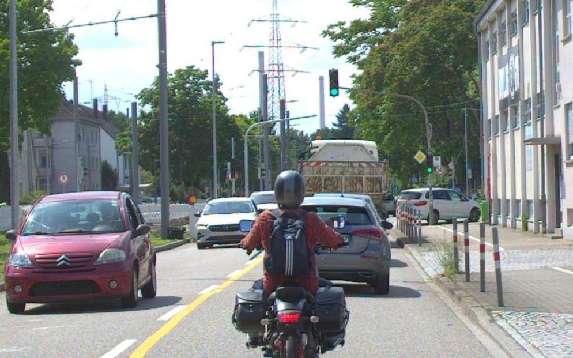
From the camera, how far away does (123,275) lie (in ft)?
82.8

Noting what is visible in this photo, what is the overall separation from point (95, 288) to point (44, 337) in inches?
196

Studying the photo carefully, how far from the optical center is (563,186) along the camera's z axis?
5573 cm

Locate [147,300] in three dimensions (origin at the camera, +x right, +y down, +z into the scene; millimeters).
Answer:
(-1840, 1597, 26182)

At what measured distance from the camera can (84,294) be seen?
25443 millimetres

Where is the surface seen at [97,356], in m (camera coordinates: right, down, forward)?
(-1.68, 1.56, 17.58)

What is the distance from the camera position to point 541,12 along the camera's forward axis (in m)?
64.2

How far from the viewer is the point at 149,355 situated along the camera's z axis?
17534mm

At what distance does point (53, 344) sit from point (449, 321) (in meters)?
5.28

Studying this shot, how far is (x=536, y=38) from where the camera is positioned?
64205mm

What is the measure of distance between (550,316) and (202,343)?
479 centimetres

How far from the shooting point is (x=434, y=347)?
734 inches

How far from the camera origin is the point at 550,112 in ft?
197

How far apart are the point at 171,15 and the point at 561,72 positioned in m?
16.4

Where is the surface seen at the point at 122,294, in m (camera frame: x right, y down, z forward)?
(-2.09, 1.46, 25.28)

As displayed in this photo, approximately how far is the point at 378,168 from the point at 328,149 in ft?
21.7

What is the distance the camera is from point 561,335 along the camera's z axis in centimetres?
1964
